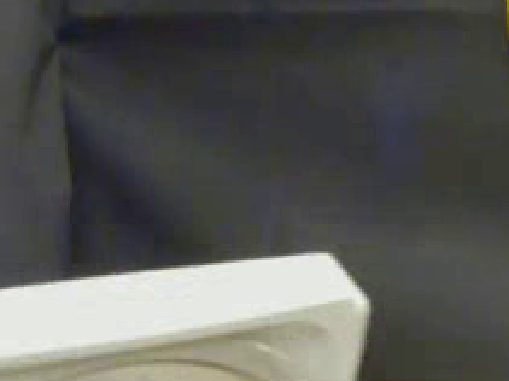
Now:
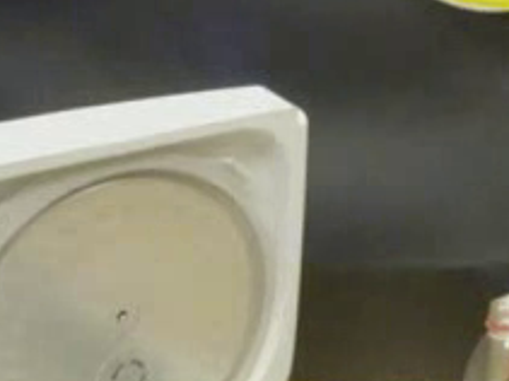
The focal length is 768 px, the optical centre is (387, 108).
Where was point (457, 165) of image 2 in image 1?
out of view
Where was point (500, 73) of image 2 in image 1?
out of view
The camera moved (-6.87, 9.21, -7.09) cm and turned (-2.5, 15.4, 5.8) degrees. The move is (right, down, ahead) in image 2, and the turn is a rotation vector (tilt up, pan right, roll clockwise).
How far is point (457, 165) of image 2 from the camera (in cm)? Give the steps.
Same point in image 1: out of view, so can't triangulate
Depth by eye ≈ 78.8 cm
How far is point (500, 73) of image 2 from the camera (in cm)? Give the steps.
Same point in image 1: out of view, so can't triangulate
Depth by eye ≈ 77.6 cm
